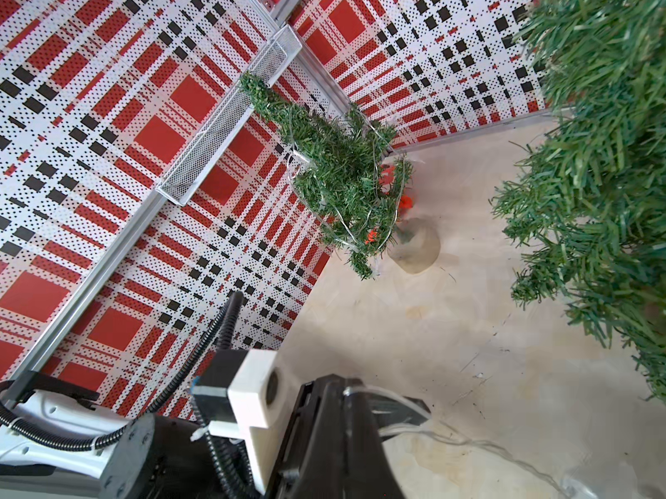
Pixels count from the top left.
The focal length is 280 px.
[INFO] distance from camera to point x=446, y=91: 25.8 in
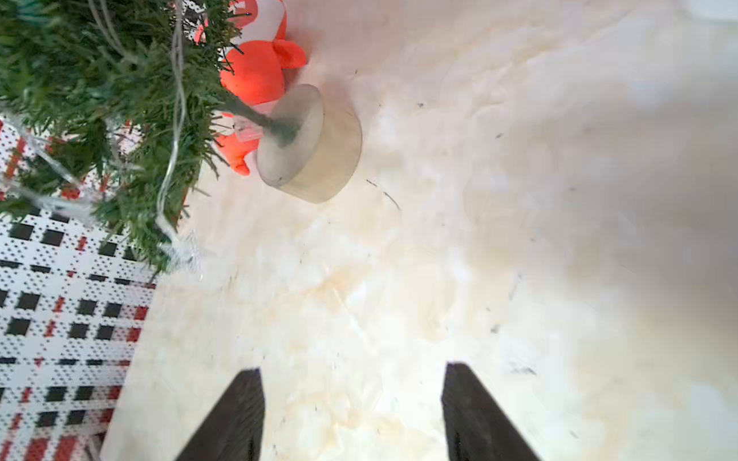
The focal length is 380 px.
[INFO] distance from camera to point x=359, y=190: 13.3 in
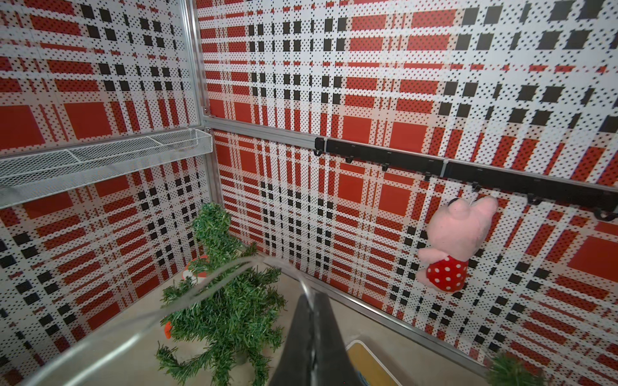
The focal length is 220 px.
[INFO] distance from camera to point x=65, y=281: 21.0 in
